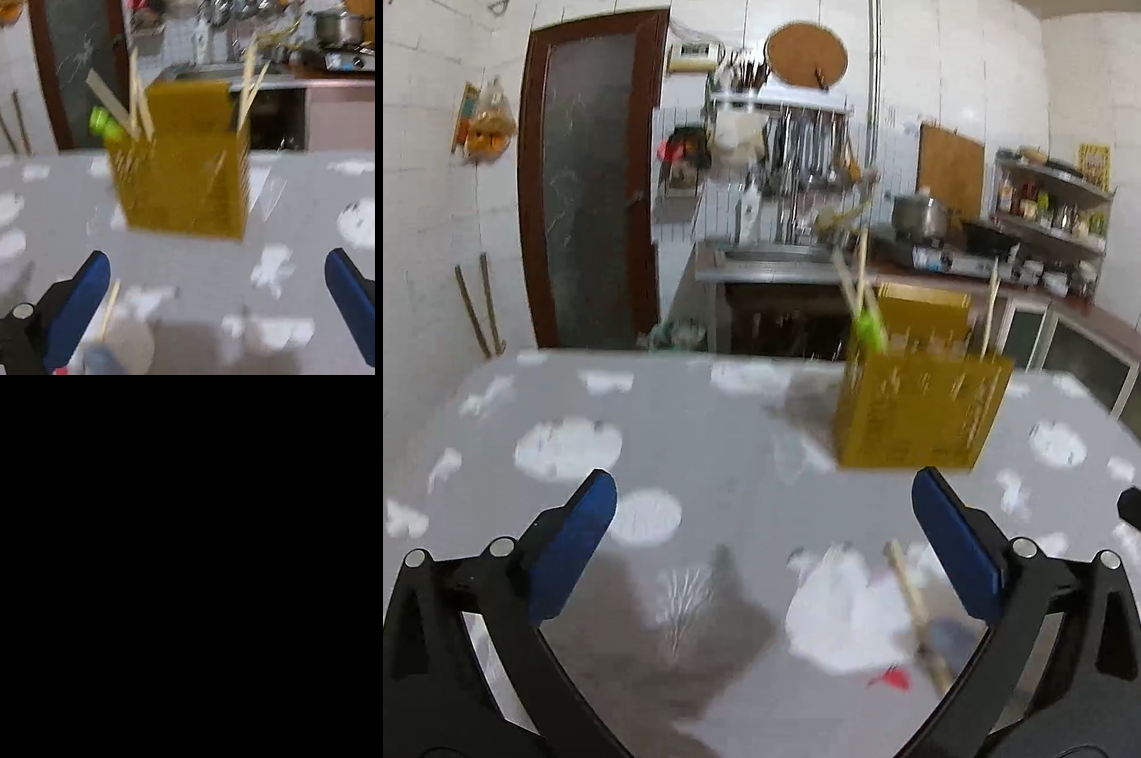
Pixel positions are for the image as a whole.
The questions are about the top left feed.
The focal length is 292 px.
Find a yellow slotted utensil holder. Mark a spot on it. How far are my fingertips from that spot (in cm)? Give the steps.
Where the fingertips would meet: at (218, 249), depth ≈ 12.9 cm
Yellow slotted utensil holder: at (187, 185), depth ≈ 30.7 cm
Ahead = object depth - fingertip depth = 30.7 - 12.9 = 17.8 cm
Right of the fingertips ≈ -3.1 cm
Down from the fingertips ≈ -1.9 cm
Distance = √(ahead² + right² + down²) = √(17.8² + (-3.1)² + (-1.9)²) = 18.2 cm
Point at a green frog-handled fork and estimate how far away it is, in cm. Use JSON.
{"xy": [102, 124], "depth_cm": 29.3}
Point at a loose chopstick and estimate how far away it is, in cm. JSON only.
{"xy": [102, 336], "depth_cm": 21.9}
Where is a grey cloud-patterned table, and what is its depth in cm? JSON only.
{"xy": [309, 199], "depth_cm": 37.6}
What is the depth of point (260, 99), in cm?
112.8
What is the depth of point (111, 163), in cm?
31.7
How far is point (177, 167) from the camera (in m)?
0.299
